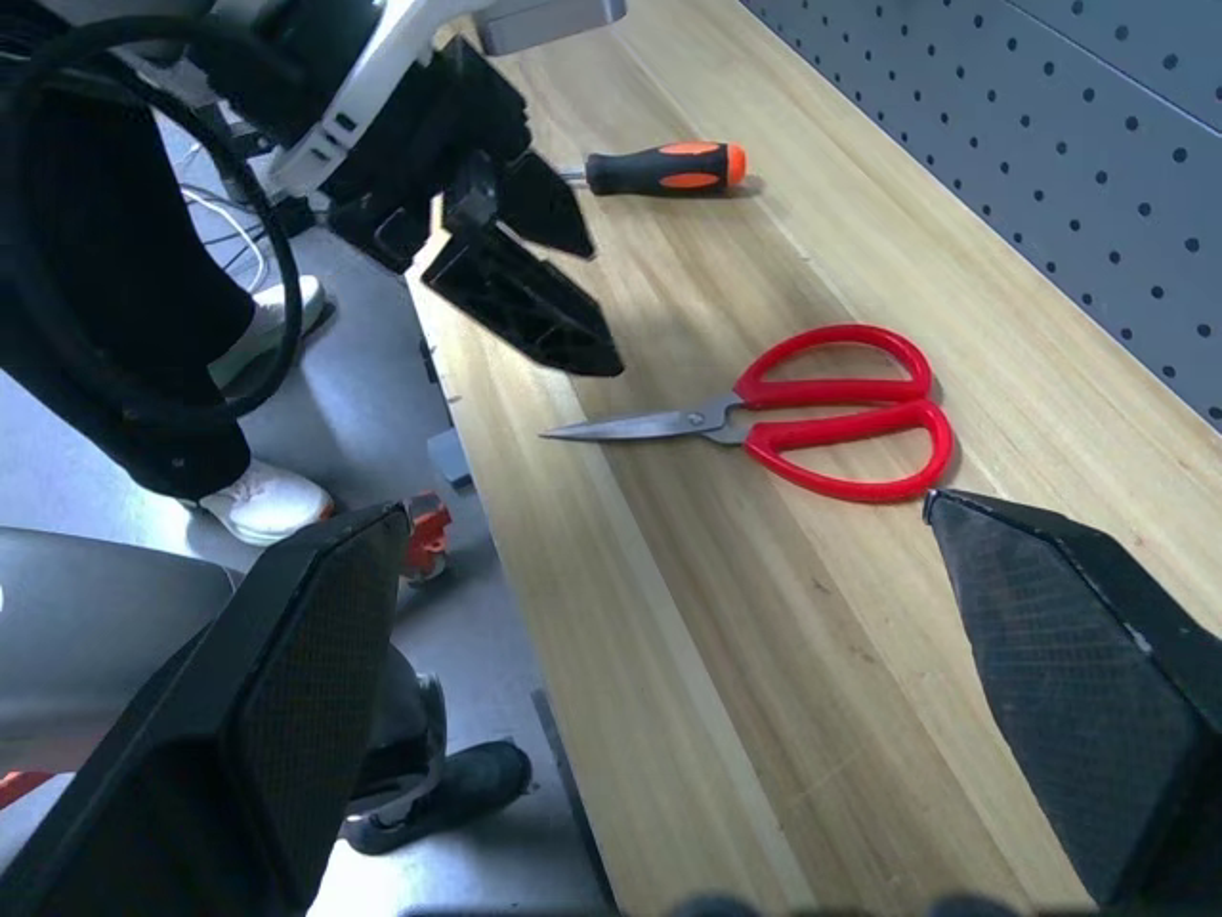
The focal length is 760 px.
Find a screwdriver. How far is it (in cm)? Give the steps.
Location: (697, 167)
Opposite edges: (569, 169), (745, 169)
Apparent span = 745 - 569 = 176 px
True span ≈ 10.1 cm
Depth = focal length × true span / apparent span = 760 × 10.1 / 176 = 43.6 cm
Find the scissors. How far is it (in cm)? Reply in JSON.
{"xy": [905, 409], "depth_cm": 31.1}
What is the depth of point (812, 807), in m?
0.233
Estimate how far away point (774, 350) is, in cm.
33.4
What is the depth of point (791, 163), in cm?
43.0
